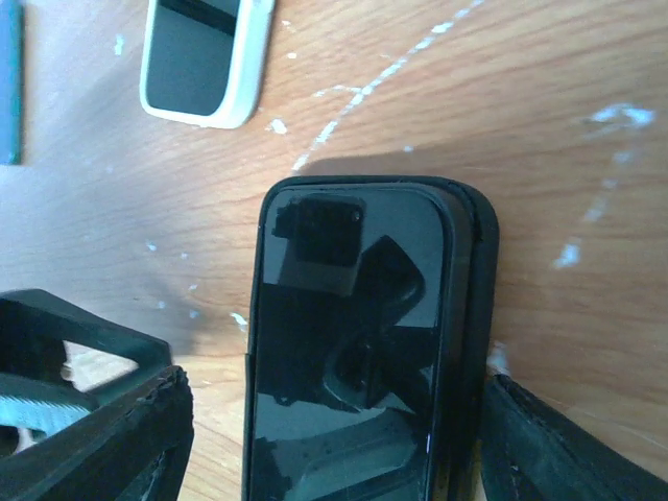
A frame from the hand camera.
(1) how much do i slide the jaws over and up or down so they're lined up on the phone seen at <377, 266>
[centimeters] Digits only. Use signs: + is right and down.
Solution: (0.9, -2.3)
(2) Along the approach vector, what's the offset from the TCP to the phone seen at <377, 266> (centimeters)? Digits only.
Solution: 1.7
